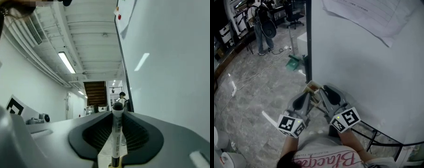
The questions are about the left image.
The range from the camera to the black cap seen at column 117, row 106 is 0.10 meters.
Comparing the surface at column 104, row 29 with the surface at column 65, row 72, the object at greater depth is the surface at column 65, row 72.
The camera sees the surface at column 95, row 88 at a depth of 4.02 meters.
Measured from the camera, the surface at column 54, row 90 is 3.20 meters away.
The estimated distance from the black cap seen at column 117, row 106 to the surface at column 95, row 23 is 1.87 meters.
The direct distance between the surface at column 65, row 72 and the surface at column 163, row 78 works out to 3.71 meters.
